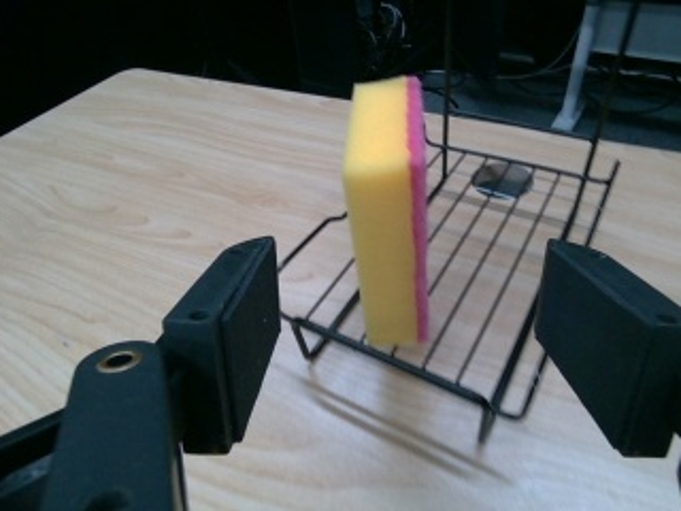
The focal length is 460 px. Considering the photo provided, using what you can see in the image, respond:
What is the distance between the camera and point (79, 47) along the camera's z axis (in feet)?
3.707

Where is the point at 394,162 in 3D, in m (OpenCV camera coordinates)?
(0.019, -0.032, 0.158)

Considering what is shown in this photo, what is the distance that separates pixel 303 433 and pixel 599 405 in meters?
0.190

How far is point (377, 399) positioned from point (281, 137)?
0.303m

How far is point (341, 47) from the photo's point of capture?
5.041 feet

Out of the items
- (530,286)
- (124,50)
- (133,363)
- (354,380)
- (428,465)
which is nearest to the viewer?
(133,363)

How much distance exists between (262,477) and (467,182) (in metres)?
0.264

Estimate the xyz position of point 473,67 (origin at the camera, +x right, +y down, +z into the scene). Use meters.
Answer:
(0.479, -0.676, 1.626)

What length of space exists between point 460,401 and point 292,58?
171.5 centimetres

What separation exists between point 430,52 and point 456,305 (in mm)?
1657

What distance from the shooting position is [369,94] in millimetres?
196

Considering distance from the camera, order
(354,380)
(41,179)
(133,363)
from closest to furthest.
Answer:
(133,363), (354,380), (41,179)

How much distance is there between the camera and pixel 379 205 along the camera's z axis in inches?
6.64

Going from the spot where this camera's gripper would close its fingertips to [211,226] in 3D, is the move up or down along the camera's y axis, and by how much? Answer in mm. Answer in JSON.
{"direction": "up", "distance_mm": 32}

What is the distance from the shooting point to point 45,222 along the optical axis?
0.421 m

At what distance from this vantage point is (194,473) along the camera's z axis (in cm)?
23.8

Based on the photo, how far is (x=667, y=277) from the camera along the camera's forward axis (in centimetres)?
27.8

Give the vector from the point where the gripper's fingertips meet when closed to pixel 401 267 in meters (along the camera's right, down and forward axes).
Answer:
(0.009, -0.004, 0.078)

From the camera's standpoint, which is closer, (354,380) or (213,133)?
(354,380)

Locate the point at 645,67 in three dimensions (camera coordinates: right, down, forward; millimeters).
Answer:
(1142, -706, 1645)

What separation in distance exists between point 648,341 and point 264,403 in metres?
0.223

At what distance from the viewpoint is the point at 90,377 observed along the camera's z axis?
0.065 metres

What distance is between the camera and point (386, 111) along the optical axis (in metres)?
0.182

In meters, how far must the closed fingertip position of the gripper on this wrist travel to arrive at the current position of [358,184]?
0.063

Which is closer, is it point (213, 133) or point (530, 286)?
point (530, 286)

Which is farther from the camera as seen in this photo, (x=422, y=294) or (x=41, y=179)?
(x=41, y=179)

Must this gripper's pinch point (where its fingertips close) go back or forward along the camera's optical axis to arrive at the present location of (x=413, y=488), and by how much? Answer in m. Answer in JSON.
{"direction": "forward", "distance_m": 0.105}
